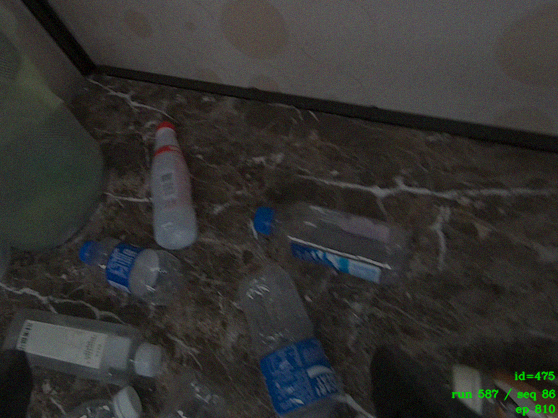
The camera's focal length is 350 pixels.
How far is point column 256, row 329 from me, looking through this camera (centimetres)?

37.4

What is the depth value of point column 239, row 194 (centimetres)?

49.9

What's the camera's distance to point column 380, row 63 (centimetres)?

48.2

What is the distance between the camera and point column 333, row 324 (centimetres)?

42.0

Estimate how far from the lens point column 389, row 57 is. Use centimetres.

46.9

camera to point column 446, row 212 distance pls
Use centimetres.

44.9

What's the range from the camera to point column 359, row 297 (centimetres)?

42.8

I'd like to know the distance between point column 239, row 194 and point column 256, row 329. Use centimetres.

18.4

